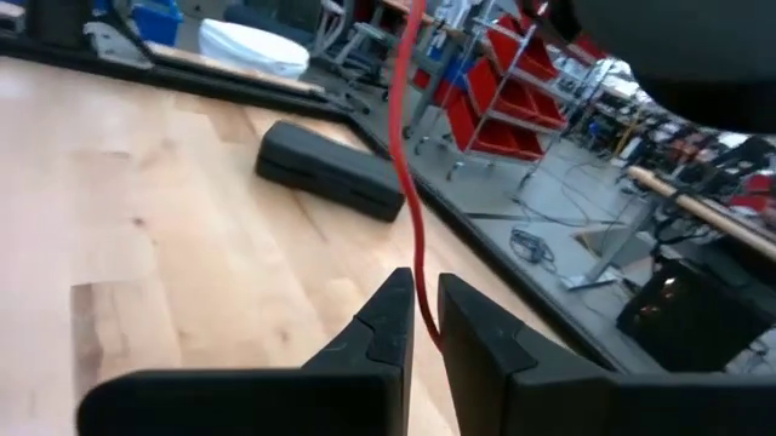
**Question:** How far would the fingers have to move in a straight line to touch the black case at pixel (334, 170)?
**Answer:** 0.300m.

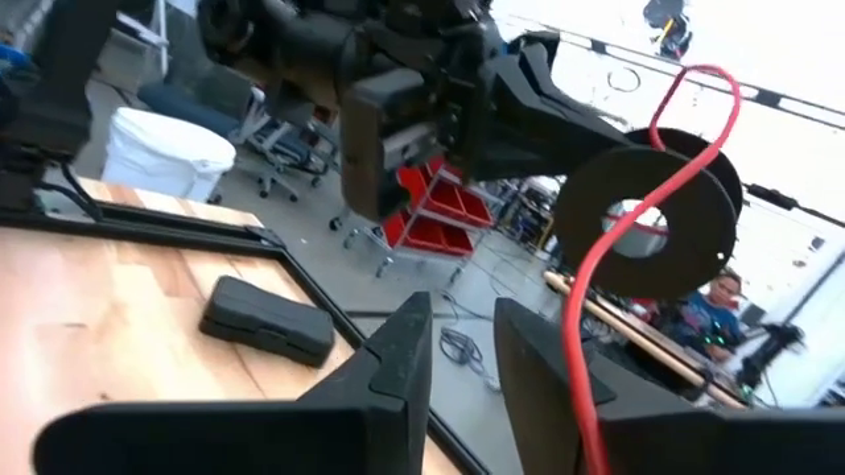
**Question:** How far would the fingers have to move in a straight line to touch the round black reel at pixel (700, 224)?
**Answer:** 0.108m.

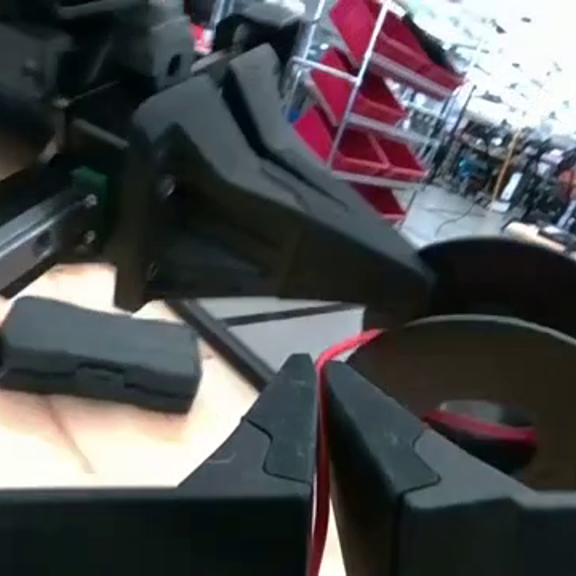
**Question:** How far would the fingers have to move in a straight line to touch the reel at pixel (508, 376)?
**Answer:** 0.047m.

